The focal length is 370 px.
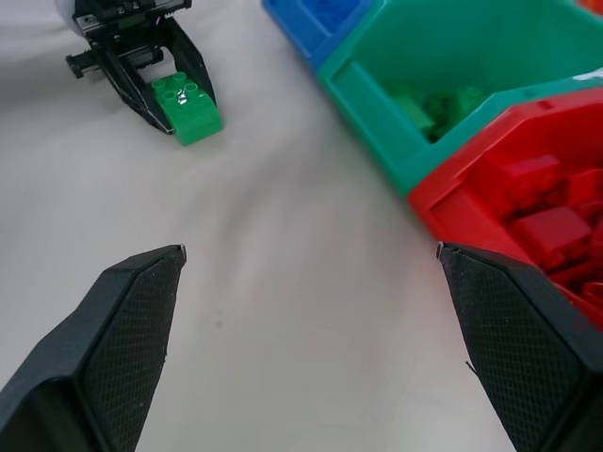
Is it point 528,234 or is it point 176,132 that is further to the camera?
point 176,132

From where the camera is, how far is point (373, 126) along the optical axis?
0.232 m

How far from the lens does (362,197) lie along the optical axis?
0.780 ft

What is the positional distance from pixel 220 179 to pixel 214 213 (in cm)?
2.8

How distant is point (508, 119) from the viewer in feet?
0.567

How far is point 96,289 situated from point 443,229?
0.538 feet

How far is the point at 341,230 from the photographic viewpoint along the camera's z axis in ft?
0.731

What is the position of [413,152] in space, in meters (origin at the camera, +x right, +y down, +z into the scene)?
(0.065, -0.041, 0.208)

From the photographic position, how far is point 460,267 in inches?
3.67

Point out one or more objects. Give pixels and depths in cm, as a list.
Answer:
- green block (187, 107): 25.3 cm

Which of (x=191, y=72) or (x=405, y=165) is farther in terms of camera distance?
(x=191, y=72)

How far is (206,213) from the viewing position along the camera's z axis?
22.8 cm

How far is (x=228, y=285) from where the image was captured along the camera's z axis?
7.85 inches

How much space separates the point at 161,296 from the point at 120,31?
267 millimetres

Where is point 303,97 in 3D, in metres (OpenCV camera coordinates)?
(0.005, -0.101, 0.296)

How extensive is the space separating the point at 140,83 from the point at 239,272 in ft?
0.518

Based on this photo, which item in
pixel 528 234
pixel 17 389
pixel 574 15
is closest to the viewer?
pixel 17 389

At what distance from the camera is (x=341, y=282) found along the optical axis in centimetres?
20.2
